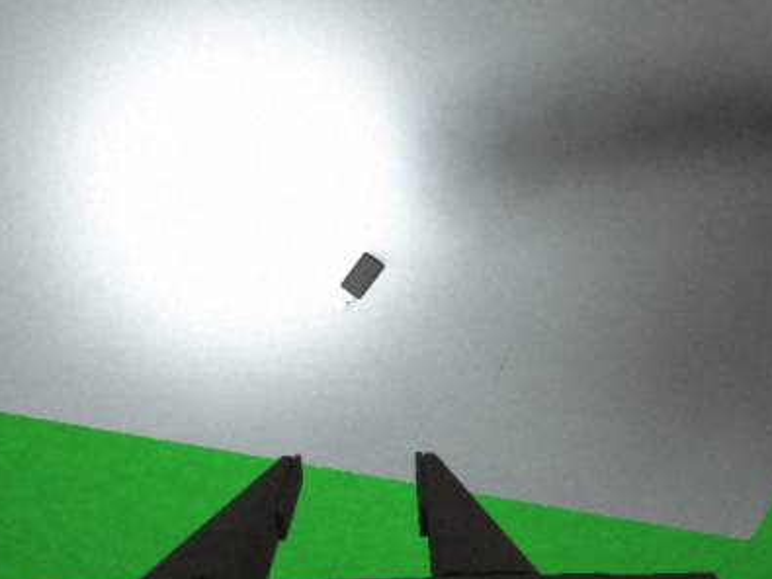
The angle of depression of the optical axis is 71°.
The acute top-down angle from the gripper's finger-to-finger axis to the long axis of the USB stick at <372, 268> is 52°.
